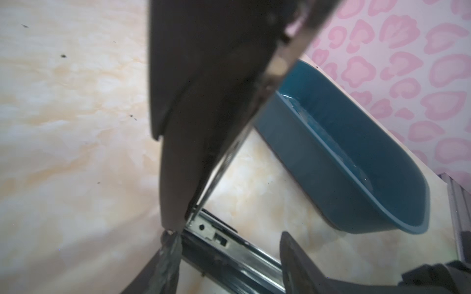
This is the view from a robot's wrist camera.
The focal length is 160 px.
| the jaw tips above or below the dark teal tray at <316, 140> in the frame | below |
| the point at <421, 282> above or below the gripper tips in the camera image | below |
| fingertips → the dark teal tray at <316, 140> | 125 millimetres |
